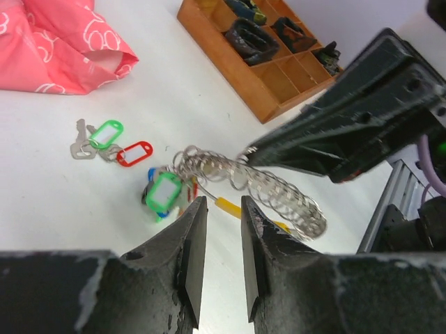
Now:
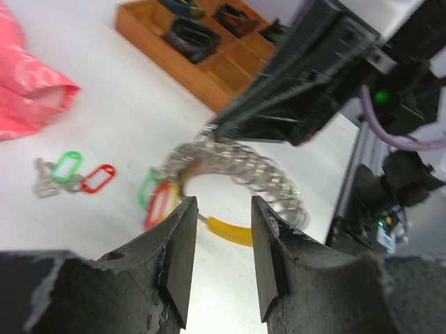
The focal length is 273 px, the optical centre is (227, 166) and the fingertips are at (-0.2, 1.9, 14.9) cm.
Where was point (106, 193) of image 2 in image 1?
[139, 170]
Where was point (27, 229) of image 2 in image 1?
[55, 187]
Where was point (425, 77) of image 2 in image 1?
out of view
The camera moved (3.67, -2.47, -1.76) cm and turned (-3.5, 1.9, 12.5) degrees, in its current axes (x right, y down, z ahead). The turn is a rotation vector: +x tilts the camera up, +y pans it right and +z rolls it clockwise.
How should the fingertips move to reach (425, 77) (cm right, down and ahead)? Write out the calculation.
Match in image 1: out of view, so can't triangulate
Depth by eye ≈ 26.6 cm
Right of the camera ≈ 19.6 cm
Down from the camera ≈ -8.8 cm
Offset = (right, down, depth) − fingertips = (19.6, -8.8, 26.6) − (-0.2, 1.9, 14.9) = (19.8, -10.7, 11.7) cm
Between the fingers? no
